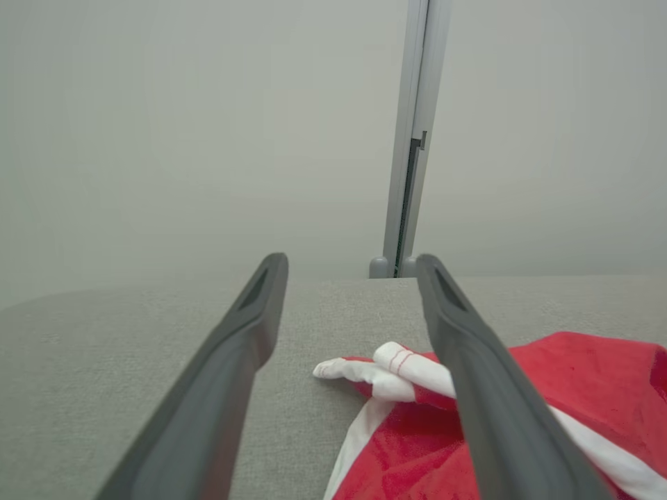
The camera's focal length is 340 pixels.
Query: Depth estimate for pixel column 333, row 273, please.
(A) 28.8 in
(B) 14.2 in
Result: A
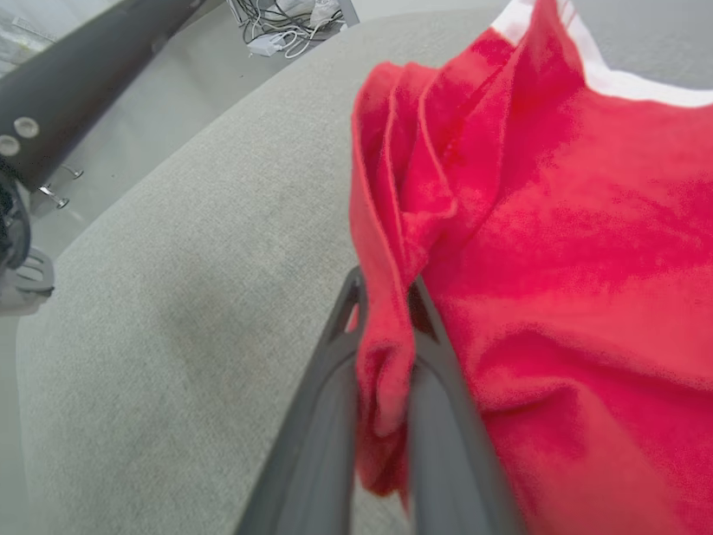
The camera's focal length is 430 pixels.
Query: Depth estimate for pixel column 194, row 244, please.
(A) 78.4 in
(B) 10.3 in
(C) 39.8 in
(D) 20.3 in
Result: B
